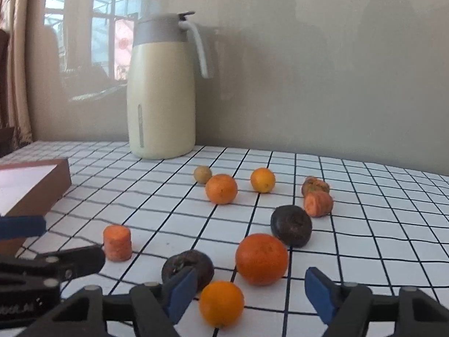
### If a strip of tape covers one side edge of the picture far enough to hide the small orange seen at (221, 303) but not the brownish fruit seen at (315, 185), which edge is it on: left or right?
left

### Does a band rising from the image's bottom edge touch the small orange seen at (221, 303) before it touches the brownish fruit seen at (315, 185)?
yes

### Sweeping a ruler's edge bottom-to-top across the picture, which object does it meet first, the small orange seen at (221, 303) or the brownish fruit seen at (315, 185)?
the small orange

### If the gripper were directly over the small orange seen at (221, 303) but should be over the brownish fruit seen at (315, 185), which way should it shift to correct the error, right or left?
right

